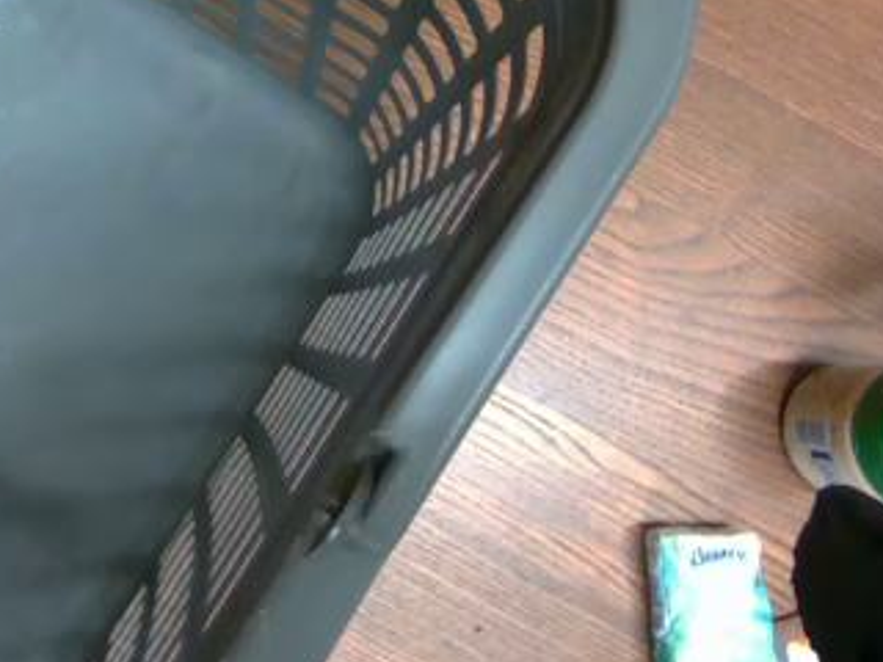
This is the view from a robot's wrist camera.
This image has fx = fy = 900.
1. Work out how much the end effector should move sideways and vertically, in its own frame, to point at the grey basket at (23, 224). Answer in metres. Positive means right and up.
[-0.164, -0.122]
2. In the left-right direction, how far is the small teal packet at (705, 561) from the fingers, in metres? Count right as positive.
+0.157
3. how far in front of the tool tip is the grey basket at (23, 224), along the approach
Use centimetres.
30.1
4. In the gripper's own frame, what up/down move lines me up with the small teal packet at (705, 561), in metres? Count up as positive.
-0.264
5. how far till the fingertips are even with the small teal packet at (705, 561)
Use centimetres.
23.3
